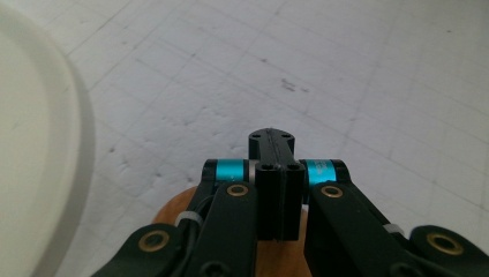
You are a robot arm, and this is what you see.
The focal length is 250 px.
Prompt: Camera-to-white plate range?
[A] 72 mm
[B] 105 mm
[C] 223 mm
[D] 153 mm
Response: [B] 105 mm

